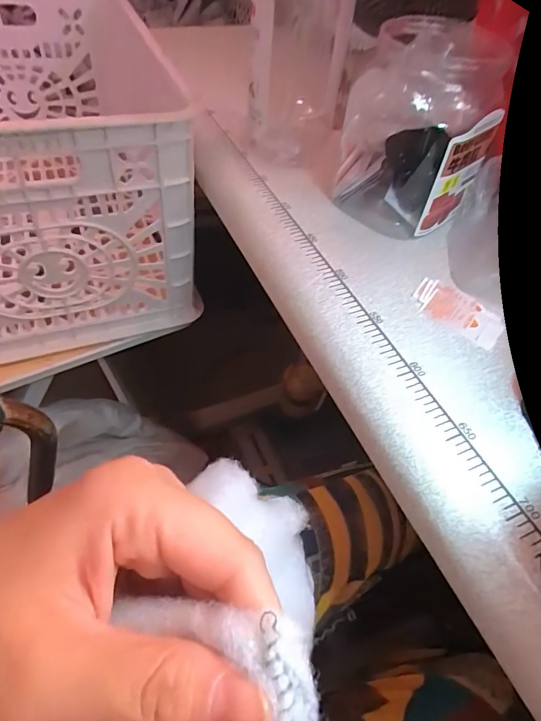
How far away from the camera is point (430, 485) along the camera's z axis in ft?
0.811

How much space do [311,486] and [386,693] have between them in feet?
0.553

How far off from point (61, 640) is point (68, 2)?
32.71 inches

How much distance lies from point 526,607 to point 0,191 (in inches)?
19.01

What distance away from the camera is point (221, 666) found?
10.3 centimetres

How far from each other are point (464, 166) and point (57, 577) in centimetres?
37.1

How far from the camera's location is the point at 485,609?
0.223 meters

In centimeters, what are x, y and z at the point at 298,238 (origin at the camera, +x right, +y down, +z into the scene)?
(2.4, -10.4, 37.0)

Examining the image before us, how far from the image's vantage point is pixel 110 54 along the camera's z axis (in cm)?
69.3

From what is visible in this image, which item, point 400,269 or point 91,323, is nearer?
point 400,269

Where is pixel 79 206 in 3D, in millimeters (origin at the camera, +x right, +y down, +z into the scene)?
(-187, -151, 425)

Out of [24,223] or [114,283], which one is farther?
[114,283]

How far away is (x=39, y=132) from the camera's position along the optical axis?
0.358m

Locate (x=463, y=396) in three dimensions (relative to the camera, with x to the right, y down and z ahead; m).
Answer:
(0.123, 0.023, 0.277)

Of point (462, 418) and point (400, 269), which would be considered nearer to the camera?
point (462, 418)

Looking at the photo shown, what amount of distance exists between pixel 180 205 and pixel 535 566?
0.432 metres

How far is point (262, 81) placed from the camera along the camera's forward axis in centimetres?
40.6

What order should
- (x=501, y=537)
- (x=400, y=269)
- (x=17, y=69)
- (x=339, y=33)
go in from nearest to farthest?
1. (x=501, y=537)
2. (x=400, y=269)
3. (x=339, y=33)
4. (x=17, y=69)

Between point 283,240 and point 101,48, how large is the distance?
566mm

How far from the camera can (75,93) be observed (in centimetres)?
75.3

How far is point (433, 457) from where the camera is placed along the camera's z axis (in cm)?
25.2

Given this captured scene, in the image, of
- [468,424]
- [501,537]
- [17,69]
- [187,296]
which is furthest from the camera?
[17,69]

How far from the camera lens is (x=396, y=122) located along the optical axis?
35.0 centimetres
